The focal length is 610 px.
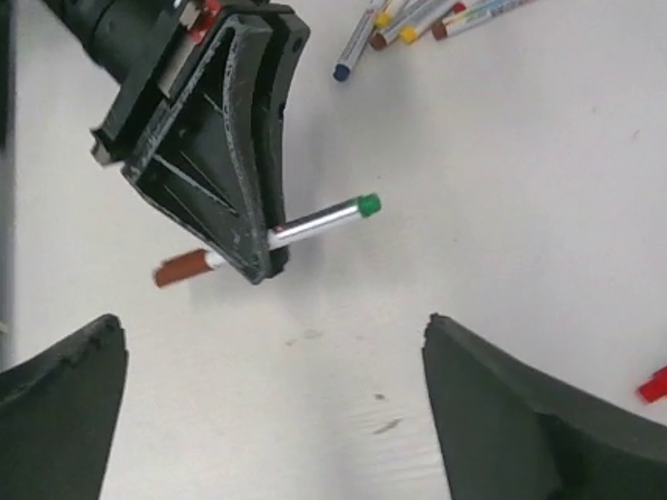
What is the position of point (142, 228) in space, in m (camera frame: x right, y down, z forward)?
(-0.131, -0.015, 0.405)

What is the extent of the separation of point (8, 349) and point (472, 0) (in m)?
0.39

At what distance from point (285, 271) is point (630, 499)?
306mm

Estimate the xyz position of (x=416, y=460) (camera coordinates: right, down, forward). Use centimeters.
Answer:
(4.3, 10.9, 31.7)

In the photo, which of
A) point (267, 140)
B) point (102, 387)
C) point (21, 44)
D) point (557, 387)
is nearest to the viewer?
point (557, 387)

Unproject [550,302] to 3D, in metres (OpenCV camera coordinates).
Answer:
(0.116, 0.029, 0.335)

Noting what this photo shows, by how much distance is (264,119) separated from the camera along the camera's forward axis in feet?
0.94

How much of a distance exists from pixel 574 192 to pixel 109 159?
0.25m

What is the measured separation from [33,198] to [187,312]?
16.4 cm

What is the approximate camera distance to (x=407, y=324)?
1.133ft

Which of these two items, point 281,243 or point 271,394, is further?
point 271,394

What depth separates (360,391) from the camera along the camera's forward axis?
33.7 cm

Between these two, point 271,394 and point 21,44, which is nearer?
point 271,394

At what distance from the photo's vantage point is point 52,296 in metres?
0.40

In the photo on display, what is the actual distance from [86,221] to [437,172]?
0.24m

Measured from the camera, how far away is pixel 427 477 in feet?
1.03

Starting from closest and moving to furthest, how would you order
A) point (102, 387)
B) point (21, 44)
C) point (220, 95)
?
point (102, 387)
point (220, 95)
point (21, 44)

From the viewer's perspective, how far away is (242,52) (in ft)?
0.81

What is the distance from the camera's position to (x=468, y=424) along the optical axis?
132 millimetres

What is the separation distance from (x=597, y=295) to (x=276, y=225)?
17.4 centimetres

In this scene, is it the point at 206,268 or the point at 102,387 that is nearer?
the point at 102,387

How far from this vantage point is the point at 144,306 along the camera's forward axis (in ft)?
1.25

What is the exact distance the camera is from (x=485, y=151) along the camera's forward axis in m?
0.38
